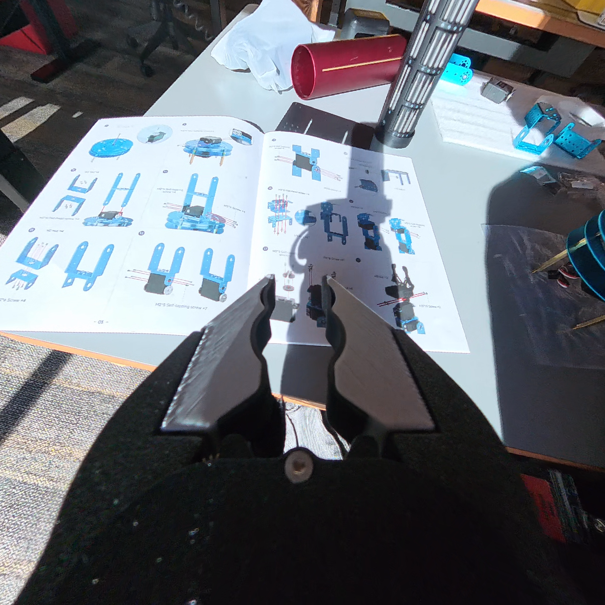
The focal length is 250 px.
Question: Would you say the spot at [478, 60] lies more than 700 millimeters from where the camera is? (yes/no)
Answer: Yes

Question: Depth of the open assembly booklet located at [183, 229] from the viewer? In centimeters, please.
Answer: 23.6

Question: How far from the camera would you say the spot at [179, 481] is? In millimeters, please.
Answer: 49

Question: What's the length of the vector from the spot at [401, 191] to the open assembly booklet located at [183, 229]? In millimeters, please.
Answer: 266

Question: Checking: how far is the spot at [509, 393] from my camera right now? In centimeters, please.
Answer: 22.4

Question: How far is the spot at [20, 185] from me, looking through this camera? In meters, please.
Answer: 0.604

